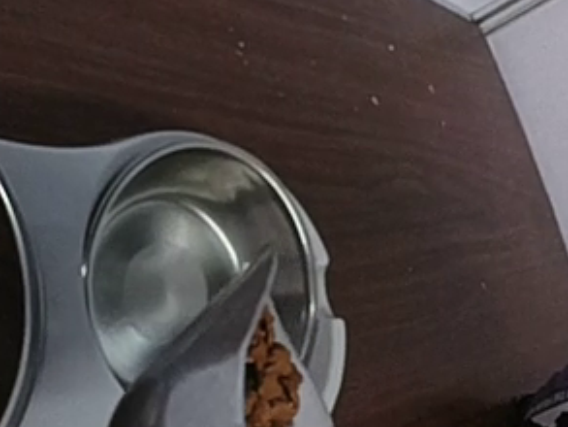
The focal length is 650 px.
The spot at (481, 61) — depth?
0.718 meters.
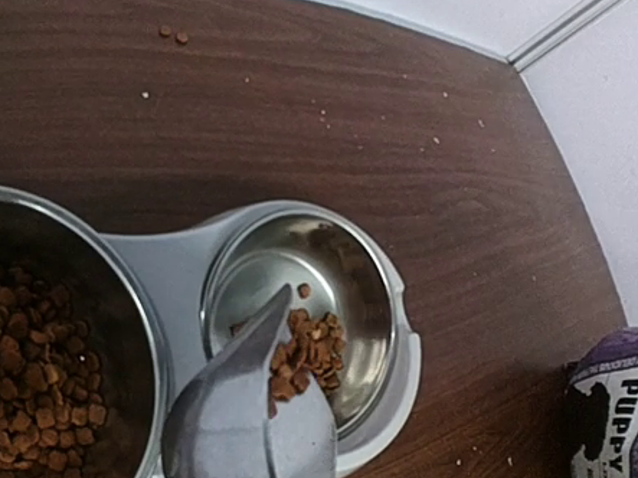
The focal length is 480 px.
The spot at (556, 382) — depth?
0.430 meters.
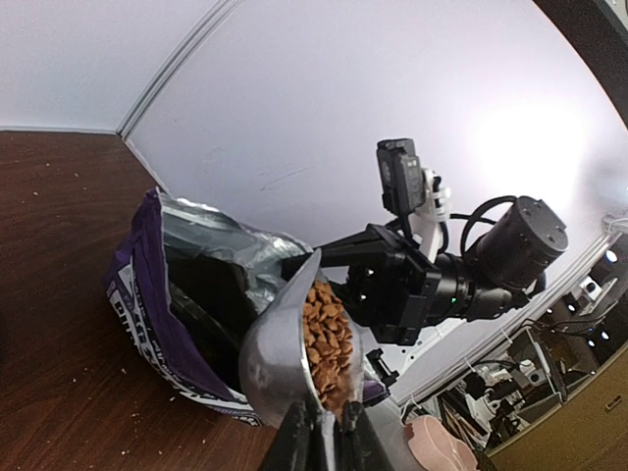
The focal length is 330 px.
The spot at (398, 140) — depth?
0.221 meters.
